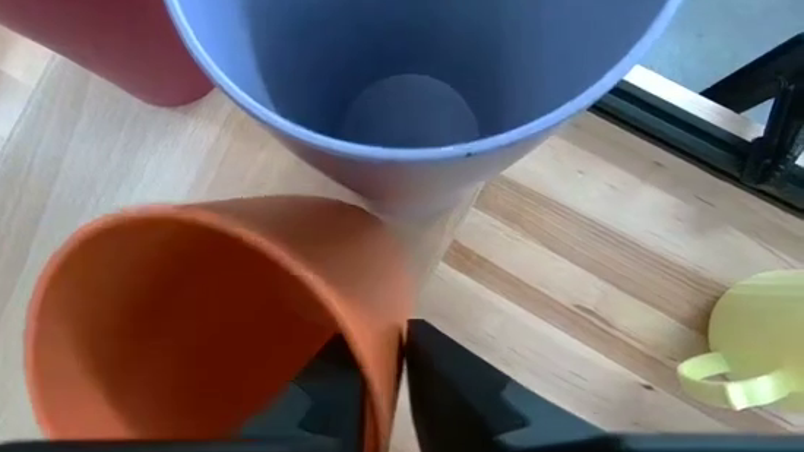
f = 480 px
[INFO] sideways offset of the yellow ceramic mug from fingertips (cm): right by 22.1
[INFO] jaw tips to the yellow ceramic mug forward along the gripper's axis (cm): 14.1
